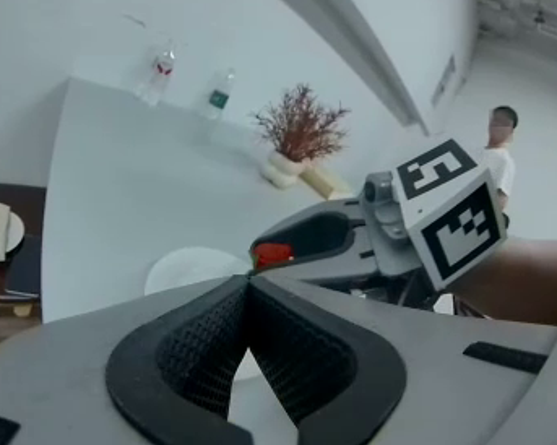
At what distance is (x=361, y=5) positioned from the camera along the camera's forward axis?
79.1 centimetres

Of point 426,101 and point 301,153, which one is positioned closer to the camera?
point 301,153

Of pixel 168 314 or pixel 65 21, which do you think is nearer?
pixel 168 314

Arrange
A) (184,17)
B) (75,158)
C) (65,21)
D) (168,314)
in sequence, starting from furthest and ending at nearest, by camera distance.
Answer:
(184,17) → (65,21) → (75,158) → (168,314)

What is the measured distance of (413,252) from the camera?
0.169m

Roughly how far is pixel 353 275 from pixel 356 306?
87mm

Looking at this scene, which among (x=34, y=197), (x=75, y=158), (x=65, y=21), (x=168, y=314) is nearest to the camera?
(x=168, y=314)

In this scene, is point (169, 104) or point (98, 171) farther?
point (169, 104)

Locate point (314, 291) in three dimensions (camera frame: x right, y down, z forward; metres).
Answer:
(0.016, 0.030, 0.110)

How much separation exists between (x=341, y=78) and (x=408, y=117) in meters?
1.448

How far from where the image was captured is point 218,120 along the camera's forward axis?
904 millimetres

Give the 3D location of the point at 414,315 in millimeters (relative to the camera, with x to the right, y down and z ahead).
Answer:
(43, 31, 77)

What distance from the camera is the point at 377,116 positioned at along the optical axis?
5.998 ft

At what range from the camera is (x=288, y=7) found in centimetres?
74.9

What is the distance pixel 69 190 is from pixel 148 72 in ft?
2.010

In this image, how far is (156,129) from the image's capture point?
0.522m

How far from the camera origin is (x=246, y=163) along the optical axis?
667mm

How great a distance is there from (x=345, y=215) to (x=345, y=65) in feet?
4.407

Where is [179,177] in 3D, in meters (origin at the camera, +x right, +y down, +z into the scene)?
(-0.178, -0.076, 0.414)

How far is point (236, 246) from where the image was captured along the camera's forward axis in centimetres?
35.7

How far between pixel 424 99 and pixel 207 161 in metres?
2.263

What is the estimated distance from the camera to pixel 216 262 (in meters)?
0.298

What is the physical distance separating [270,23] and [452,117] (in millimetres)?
2989
